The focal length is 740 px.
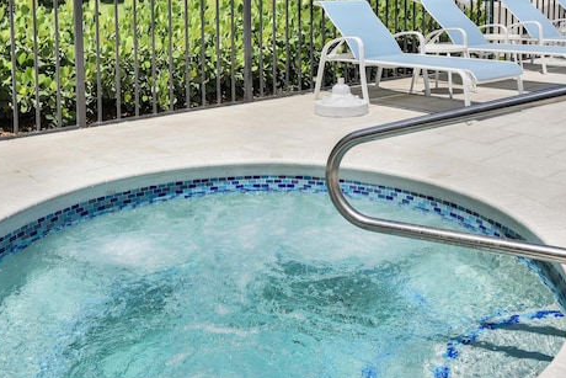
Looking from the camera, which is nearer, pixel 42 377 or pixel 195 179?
pixel 42 377

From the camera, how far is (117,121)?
20.2ft

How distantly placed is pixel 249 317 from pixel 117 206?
153 cm

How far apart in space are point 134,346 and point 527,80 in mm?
6567

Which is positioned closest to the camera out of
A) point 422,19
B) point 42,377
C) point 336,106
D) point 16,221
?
point 42,377

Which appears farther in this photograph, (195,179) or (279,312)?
(195,179)

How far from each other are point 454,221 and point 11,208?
7.52 feet

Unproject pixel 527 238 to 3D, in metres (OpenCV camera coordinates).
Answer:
(1.13, 0.23, 3.39)

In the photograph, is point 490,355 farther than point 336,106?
No

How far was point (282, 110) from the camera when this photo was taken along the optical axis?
668 centimetres

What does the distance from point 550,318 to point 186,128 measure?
3690 millimetres

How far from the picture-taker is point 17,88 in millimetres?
5710

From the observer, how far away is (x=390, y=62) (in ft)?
21.5

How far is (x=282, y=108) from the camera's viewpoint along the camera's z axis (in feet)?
22.2

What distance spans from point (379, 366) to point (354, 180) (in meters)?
2.02

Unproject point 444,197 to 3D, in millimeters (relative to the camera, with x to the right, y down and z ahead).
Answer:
(903, 48, 4115)

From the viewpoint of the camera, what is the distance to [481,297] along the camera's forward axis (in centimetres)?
319

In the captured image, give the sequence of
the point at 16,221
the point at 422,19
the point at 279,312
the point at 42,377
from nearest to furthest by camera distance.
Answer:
the point at 42,377 → the point at 279,312 → the point at 16,221 → the point at 422,19

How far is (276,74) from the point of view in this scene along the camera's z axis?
7507 mm

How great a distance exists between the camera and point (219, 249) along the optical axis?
3.88 metres

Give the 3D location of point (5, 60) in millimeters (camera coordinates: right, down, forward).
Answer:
(-2117, -978, 5711)

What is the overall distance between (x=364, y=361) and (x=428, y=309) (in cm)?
52

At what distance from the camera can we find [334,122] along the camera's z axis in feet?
19.8
